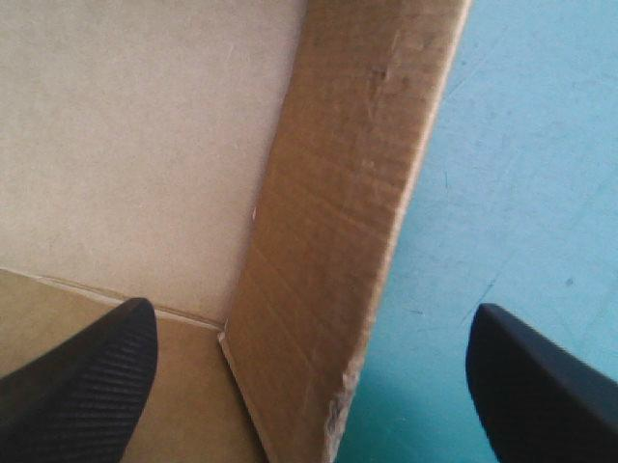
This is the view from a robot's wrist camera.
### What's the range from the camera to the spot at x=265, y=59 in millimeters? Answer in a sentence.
The spot at x=265, y=59 sits 223 mm from the camera.

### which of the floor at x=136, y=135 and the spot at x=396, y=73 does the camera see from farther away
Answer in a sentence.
Between the floor at x=136, y=135 and the spot at x=396, y=73, the one lying at greater depth is the floor at x=136, y=135.

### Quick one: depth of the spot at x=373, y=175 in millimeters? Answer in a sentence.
The spot at x=373, y=175 lies at roughly 141 mm from the camera.

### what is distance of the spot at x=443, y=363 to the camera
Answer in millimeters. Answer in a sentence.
The depth of the spot at x=443, y=363 is 243 mm.

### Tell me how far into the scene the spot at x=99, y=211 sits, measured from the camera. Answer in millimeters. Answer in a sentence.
The spot at x=99, y=211 appears at a camera distance of 234 mm.

